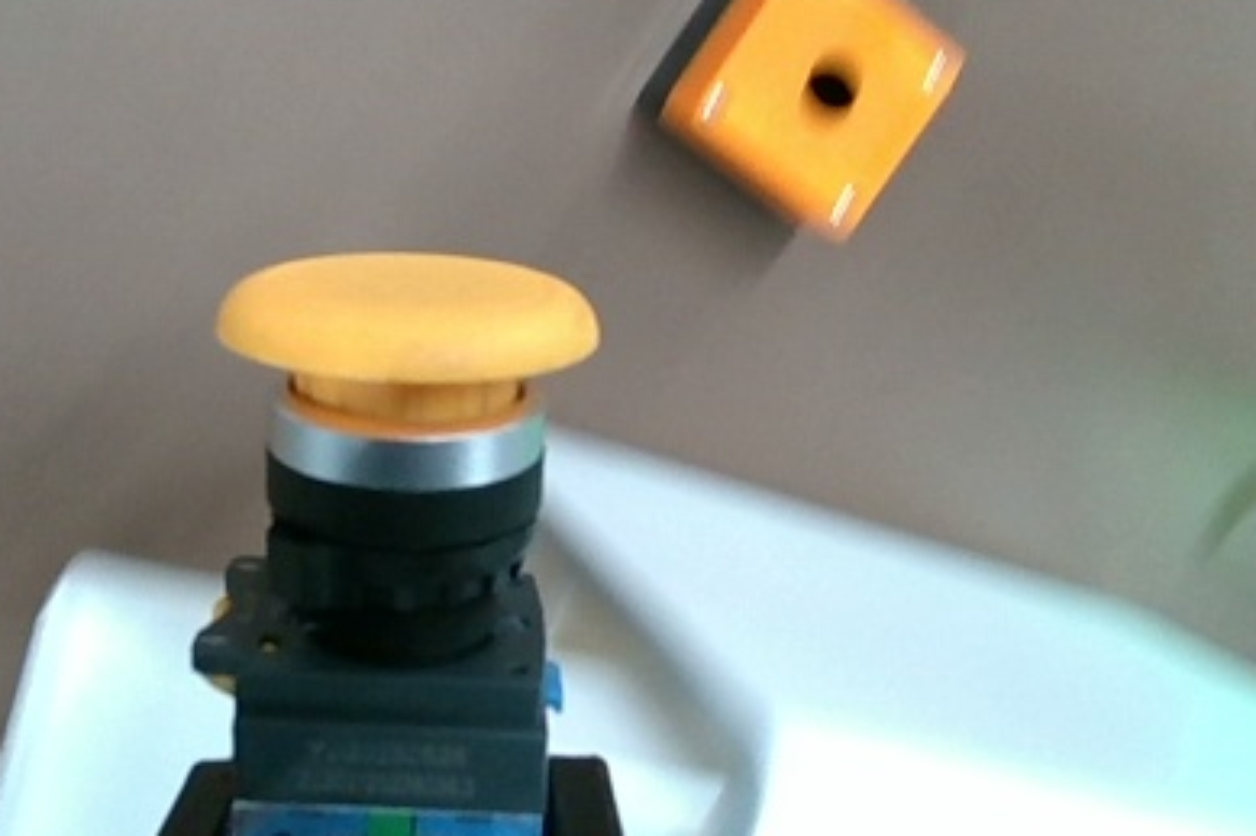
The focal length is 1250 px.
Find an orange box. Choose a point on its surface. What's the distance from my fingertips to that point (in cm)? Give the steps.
Where the fingertips would meet: pixel (396, 824), depth ≈ 16.4 cm
Orange box: pixel (818, 75), depth ≈ 45.2 cm
Ahead = object depth - fingertip depth = 45.2 - 16.4 = 28.8 cm
Right of the fingertips ≈ 13.4 cm
Down from the fingertips ≈ -16.6 cm
Straight-line distance = sqrt(ahead^2 + right^2 + down^2) = sqrt(28.8^2 + 13.4^2 + (-16.6)^2) = 35.8 cm
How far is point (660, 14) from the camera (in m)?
0.485
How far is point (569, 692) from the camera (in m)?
0.301
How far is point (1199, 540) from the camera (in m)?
0.608
